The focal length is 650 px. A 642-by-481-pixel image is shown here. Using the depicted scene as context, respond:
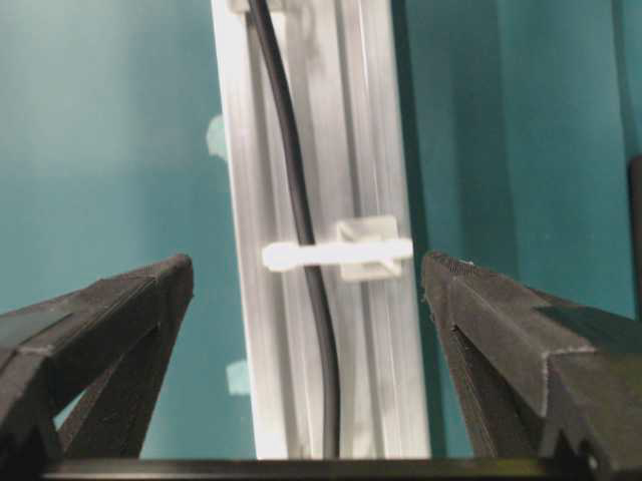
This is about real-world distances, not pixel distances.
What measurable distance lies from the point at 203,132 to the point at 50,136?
58 mm

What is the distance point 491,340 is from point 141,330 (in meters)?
0.061

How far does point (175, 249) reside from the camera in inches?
9.82

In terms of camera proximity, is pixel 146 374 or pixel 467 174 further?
pixel 467 174

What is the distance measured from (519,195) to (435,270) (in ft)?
0.398

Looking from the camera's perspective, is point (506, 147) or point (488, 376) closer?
point (488, 376)

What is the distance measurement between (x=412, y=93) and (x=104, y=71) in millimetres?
117

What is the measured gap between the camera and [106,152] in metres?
0.248

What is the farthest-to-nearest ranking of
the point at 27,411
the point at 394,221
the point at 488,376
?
1. the point at 394,221
2. the point at 488,376
3. the point at 27,411

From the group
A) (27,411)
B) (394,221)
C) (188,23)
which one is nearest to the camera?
(27,411)

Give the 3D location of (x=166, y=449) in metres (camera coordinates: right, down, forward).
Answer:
(-0.058, 0.077, 0.252)

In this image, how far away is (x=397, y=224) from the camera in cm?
21.8

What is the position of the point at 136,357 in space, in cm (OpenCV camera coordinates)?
(-3.5, 2.1, 12.7)

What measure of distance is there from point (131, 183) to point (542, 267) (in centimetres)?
16.0

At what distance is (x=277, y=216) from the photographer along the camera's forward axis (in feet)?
0.745

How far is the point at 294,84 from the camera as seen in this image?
8.86 inches

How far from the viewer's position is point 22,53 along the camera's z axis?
0.811 ft

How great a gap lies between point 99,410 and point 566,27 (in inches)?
8.67

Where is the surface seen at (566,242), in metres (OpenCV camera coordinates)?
(0.096, -0.003, 0.251)

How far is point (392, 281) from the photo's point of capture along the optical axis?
223 millimetres

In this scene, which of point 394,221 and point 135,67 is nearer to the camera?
point 394,221

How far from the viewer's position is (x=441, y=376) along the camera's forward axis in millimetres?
253

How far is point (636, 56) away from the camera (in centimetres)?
25.0
